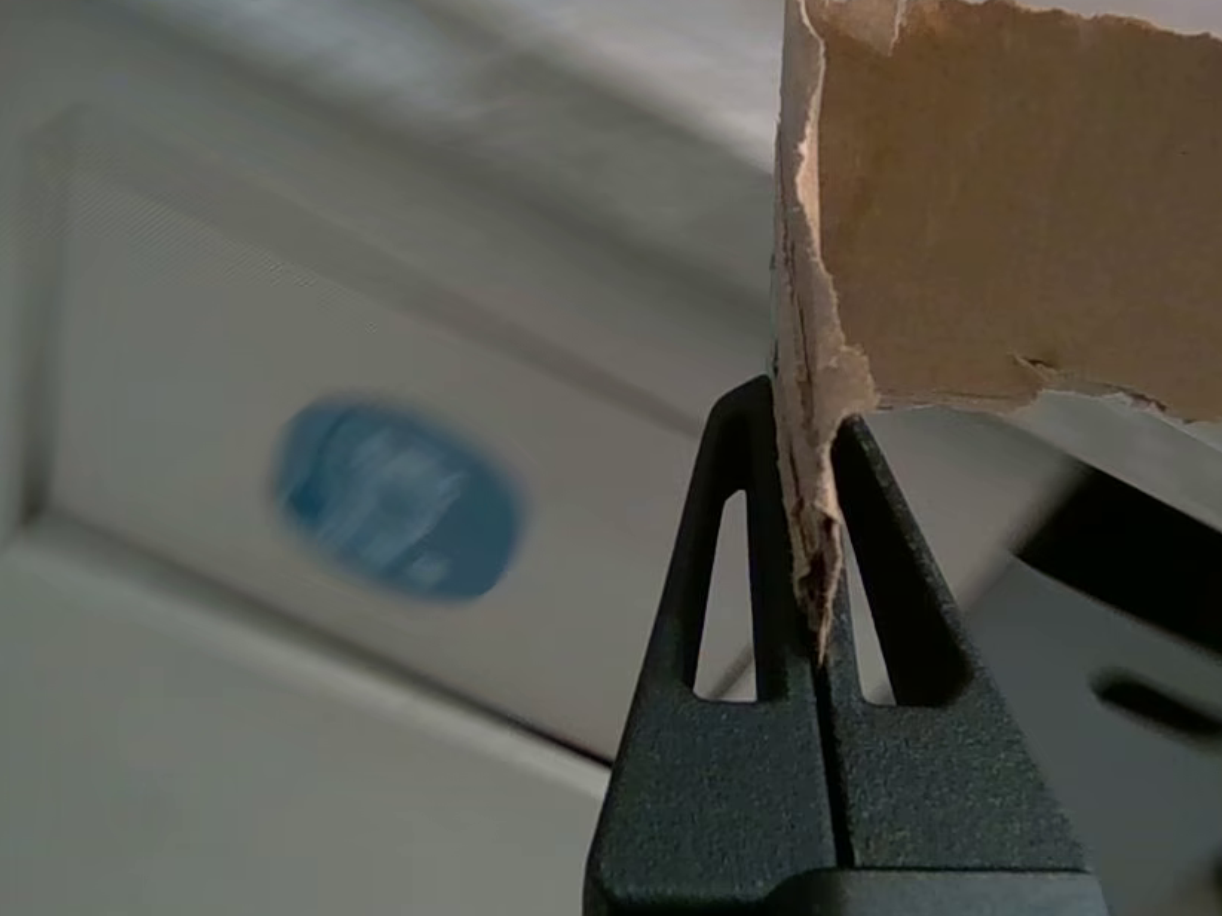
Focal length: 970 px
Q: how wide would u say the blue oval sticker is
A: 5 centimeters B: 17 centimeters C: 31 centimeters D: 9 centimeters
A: D
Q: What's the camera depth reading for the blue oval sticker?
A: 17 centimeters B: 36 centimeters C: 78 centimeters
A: B
